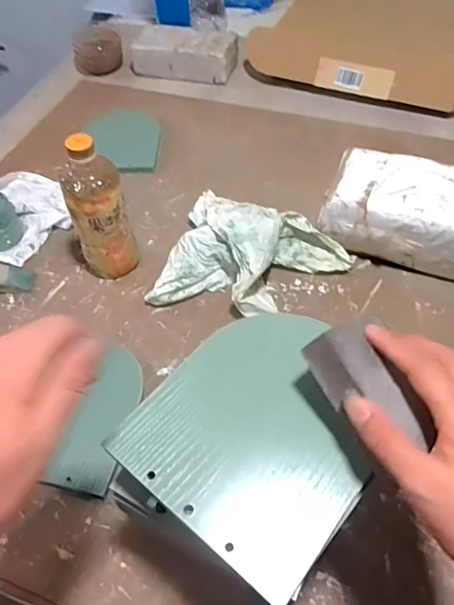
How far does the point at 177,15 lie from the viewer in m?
1.021

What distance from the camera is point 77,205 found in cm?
54.5

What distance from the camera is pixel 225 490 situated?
29.1 centimetres

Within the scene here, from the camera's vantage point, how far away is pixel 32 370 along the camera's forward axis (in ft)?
0.743

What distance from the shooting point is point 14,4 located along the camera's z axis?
1263mm

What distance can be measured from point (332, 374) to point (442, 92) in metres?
0.763

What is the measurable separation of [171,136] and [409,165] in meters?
0.433

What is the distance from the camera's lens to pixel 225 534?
0.275 m

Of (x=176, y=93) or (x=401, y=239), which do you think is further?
(x=176, y=93)

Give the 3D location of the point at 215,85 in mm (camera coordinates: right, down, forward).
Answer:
(-23, -449, 973)

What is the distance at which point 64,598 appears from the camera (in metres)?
0.432

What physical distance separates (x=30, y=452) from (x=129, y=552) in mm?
279

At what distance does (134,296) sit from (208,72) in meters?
0.558

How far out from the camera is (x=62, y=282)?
0.663 m

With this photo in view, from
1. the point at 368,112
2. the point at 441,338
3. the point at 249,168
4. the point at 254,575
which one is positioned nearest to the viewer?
the point at 254,575

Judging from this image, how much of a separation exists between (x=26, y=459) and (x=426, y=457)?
0.201 meters

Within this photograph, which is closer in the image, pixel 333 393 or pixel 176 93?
pixel 333 393

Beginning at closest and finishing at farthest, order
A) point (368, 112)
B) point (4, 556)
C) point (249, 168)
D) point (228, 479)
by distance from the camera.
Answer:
point (228, 479) → point (4, 556) → point (249, 168) → point (368, 112)

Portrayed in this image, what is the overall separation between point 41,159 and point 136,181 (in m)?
0.228

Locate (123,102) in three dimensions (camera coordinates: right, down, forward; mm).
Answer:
(-208, -402, 946)

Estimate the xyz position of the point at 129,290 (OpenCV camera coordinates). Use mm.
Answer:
(-134, -16, 651)

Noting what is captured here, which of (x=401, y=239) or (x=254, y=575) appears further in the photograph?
(x=401, y=239)

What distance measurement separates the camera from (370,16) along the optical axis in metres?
0.829
